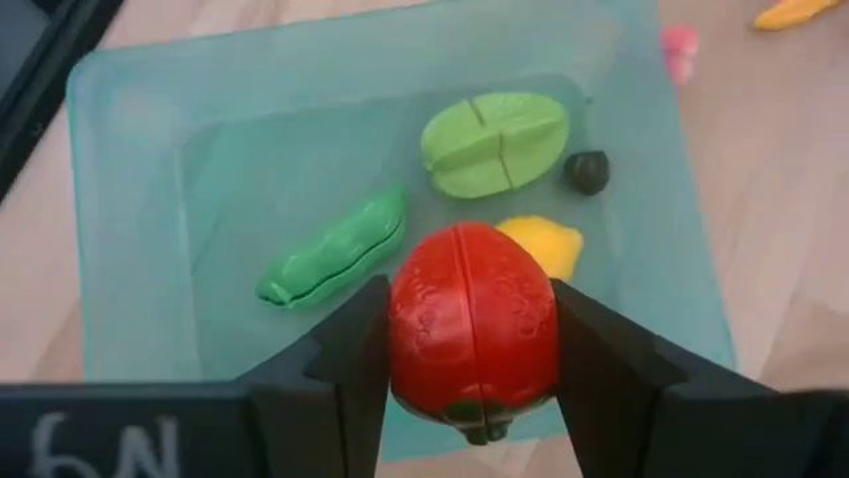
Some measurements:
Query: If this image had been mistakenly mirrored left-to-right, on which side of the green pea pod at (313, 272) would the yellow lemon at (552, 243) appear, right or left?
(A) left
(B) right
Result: (A) left
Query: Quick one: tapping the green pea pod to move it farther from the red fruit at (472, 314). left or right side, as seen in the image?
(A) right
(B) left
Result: (A) right
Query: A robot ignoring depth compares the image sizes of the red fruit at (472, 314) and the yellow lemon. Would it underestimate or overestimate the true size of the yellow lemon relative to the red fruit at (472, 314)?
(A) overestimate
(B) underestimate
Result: (B) underestimate
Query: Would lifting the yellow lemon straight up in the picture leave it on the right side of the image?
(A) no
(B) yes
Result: (B) yes
